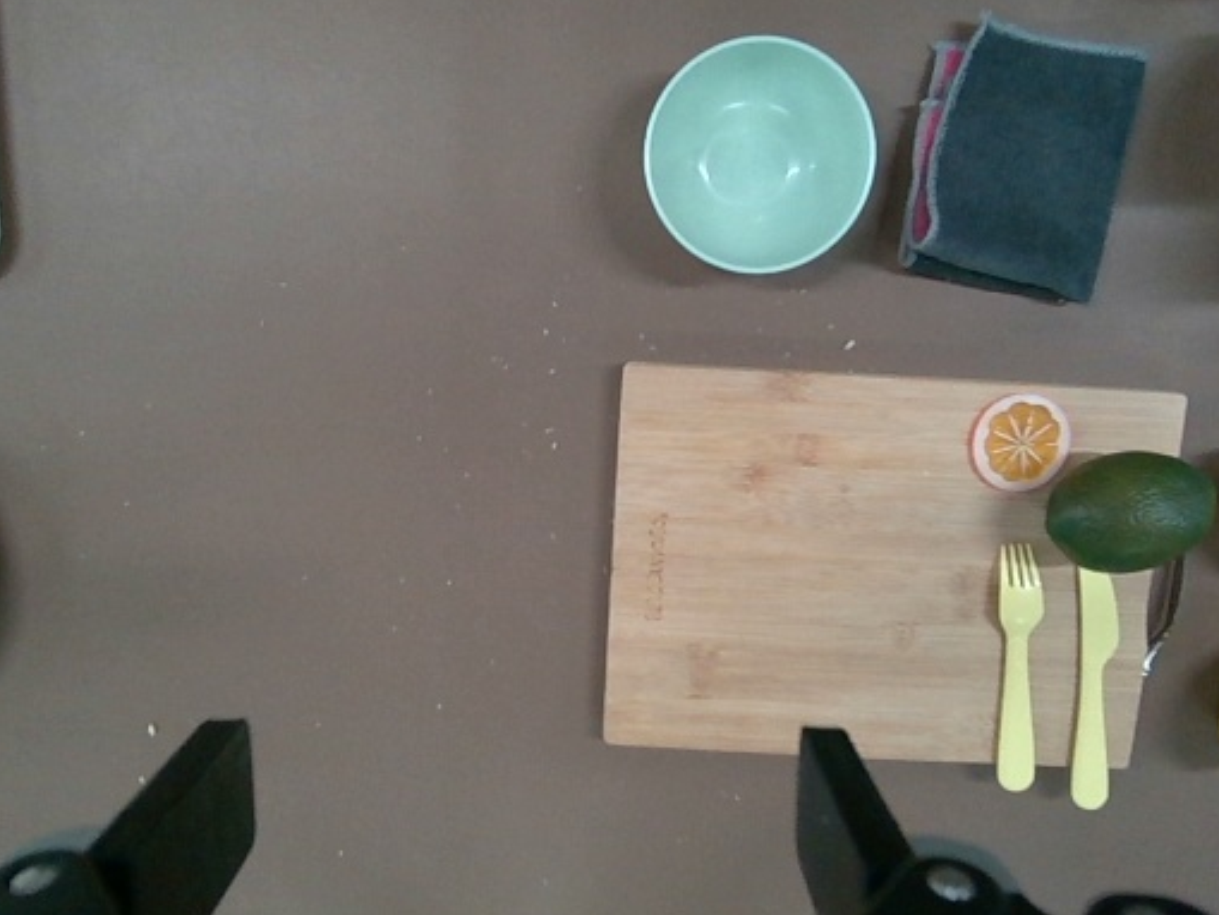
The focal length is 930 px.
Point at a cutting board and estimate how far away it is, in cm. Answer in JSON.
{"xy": [829, 552], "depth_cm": 55.1}
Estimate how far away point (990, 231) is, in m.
0.503
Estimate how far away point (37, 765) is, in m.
0.600
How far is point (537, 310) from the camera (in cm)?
54.4
